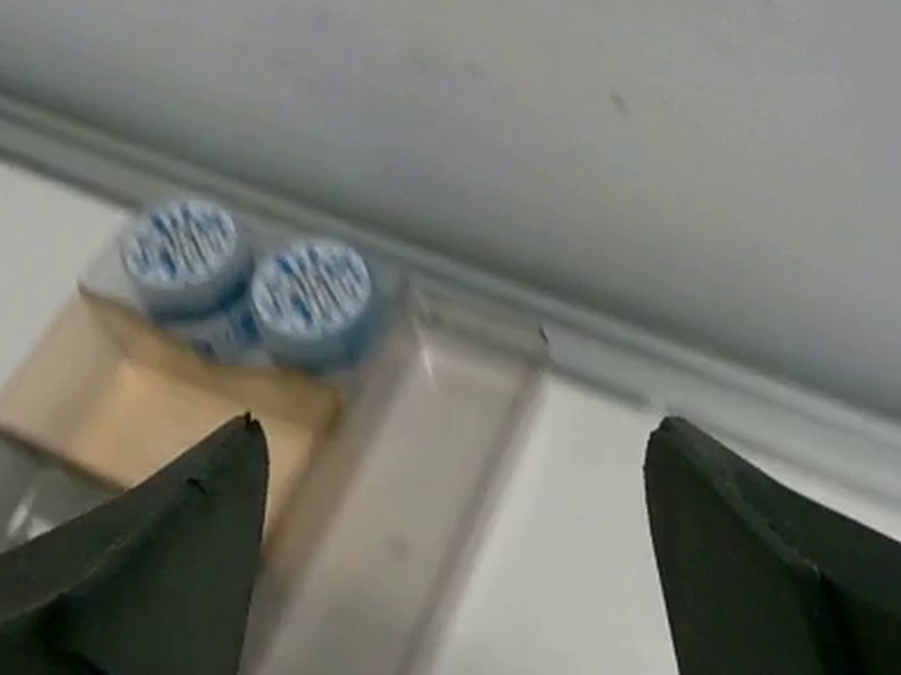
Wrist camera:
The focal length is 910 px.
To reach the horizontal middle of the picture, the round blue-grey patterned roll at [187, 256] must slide right.
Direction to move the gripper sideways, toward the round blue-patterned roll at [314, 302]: left.
